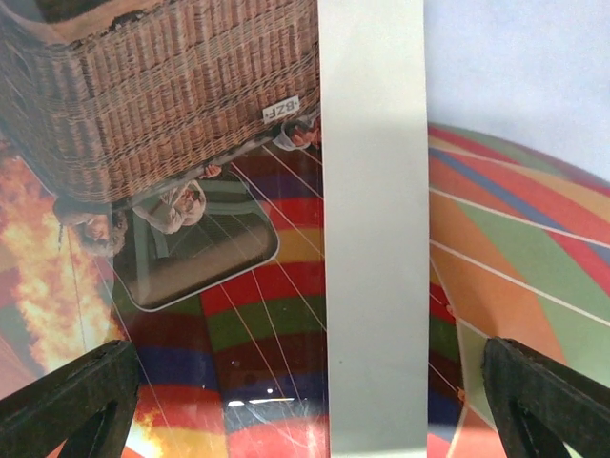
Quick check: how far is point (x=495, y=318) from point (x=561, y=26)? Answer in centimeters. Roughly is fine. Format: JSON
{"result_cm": 7}
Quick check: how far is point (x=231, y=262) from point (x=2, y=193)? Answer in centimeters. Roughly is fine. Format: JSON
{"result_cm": 6}
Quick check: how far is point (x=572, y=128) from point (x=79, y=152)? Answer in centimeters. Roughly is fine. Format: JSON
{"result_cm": 12}
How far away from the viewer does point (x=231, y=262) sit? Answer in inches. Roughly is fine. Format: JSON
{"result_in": 4}
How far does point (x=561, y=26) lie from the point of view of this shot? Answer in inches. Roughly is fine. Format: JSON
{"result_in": 3}
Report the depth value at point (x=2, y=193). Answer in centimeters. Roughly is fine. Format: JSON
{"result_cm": 9}
